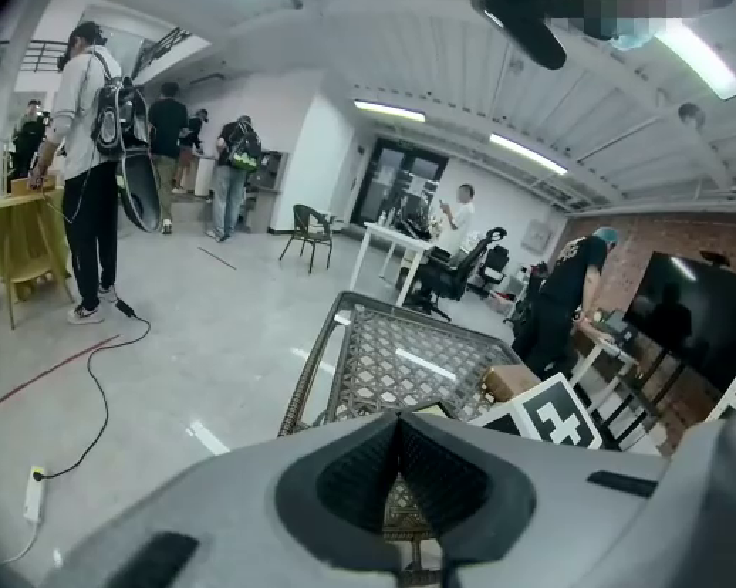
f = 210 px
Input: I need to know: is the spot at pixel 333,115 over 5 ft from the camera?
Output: yep
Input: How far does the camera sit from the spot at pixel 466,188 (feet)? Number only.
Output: 7.5
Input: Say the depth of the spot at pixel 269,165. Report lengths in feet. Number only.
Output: 10.1
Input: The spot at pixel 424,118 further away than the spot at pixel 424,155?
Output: nope
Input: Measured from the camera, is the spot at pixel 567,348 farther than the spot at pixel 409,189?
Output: nope
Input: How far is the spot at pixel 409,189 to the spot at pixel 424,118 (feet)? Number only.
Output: 6.8
